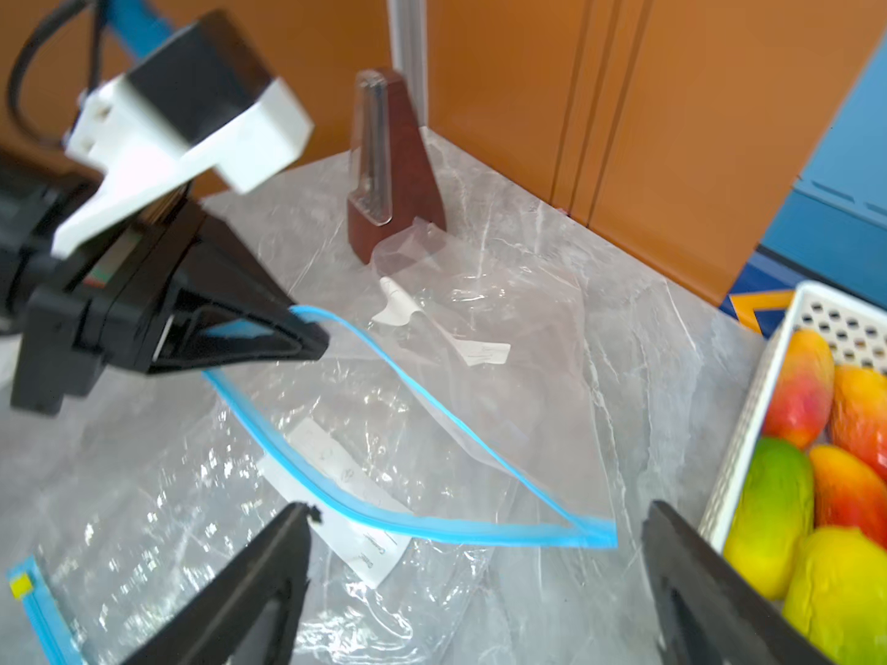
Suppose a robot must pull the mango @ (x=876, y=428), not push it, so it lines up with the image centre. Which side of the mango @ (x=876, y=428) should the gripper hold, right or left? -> left
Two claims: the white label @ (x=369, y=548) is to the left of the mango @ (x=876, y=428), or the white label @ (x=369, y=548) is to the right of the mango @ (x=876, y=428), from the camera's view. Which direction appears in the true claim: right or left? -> left
